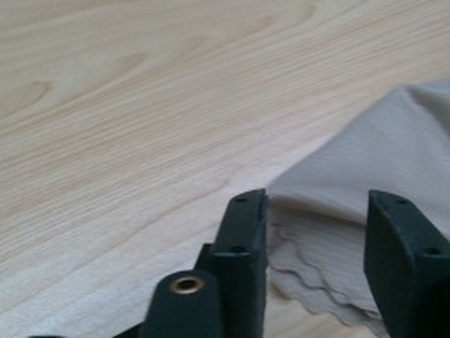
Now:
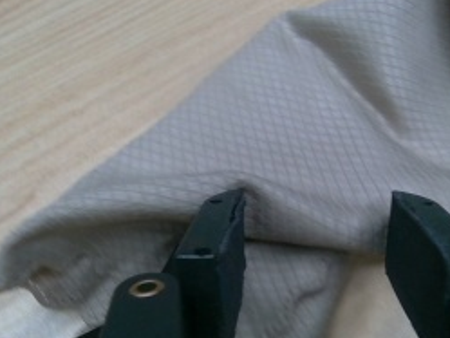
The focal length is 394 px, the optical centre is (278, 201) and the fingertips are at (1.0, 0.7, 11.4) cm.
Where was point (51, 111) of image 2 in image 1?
[237, 126]
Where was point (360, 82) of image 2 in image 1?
out of view
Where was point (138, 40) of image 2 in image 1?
[293, 87]
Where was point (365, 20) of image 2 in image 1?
out of view
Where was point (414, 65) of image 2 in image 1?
out of view
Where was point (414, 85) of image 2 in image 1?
out of view
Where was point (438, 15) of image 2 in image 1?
out of view
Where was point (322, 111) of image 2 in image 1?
[432, 154]
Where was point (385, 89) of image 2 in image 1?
out of view
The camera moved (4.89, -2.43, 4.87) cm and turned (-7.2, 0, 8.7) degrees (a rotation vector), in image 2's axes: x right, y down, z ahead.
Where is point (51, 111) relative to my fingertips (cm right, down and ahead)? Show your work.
Same point in image 1: (237, 126)
Lens distortion: small
With the camera's turn undone = (237, 126) rotated by (7.2, 0, -8.7) degrees = (221, 81)
Parallax in x = 221 - 51 = 170 px
Pixels from centre = 221 - 278 = -57 px
Depth = (focal length * move right - pixels from centre * move ahead) / parallax = (394 * 4.89 - (-57) * 4.87) / 170 = (1926.66 - (-277.59)) / 170 = 2204.25 / 170 = 13.0 cm
Right of the camera = (x - centre x) * depth / focal length = (51 - 278) * 13.0 / 394 = -7.5 cm
Down from the camera = (y - centre y) * depth / focal length = (111 - 201) * 13.0 / 394 = -3.0 cm
Offset = (right, down, depth) - fingertips = (-7.5, -3.0, 13.0) - (1.0, 0.7, 11.4) = (-8.5, -3.7, 1.6) cm
Between the fingers? no
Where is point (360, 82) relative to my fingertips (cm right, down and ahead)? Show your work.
Same point in image 1: out of view, so can't triangulate
Estimated depth ≈ 12.3 cm
Right of the camera = (x - centre x) * depth / focal length = (360 - 278) * 12.3 / 394 = 2.6 cm
Down from the camera = (y - centre y) * depth / focal length = (82 - 201) * 12.3 / 394 = -3.7 cm
Offset = (right, down, depth) - fingertips = (2.6, -3.7, 12.3) - (1.0, 0.7, 11.4) = (1.6, -4.4, 0.9) cm
Between the fingers? no
